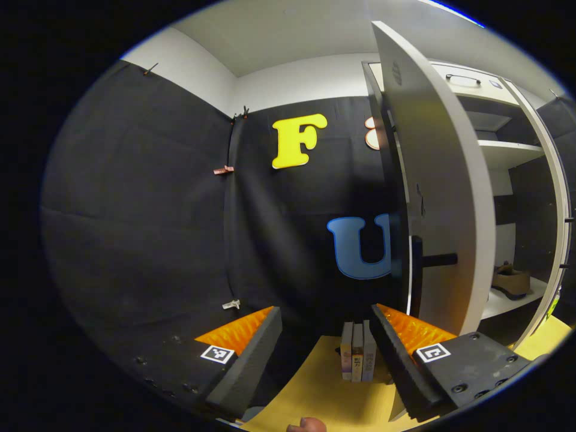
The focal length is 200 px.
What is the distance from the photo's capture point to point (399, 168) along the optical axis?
11.95 inches

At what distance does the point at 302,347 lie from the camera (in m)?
0.772

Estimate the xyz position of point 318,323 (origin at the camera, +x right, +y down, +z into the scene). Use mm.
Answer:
(126, 596, 798)

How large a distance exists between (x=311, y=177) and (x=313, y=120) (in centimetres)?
36.9

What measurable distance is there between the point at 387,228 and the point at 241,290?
29.08 inches

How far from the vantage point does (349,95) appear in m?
0.837

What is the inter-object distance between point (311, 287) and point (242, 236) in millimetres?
413

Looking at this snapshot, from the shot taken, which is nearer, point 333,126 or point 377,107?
point 377,107

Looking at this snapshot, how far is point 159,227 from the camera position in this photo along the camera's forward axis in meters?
0.564

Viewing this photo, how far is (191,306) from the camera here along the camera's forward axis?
589 mm

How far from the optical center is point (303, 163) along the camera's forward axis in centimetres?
88.0

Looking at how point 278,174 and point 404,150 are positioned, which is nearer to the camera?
point 404,150

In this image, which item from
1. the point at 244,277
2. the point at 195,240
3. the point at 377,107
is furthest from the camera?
the point at 244,277

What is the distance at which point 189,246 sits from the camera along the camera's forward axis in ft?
2.194

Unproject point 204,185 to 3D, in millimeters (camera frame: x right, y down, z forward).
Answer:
(-373, -152, 787)

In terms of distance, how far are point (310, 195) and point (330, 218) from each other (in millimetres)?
148

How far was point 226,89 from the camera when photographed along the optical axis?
106.3cm

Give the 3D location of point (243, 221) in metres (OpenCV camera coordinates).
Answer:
(-0.209, 0.029, 0.876)

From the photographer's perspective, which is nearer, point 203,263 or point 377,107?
point 377,107

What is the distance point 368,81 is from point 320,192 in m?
0.582

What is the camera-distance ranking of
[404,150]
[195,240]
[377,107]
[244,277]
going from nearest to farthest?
[404,150] < [377,107] < [195,240] < [244,277]

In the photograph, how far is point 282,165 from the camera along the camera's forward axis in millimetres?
898

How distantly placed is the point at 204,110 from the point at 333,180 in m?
0.783
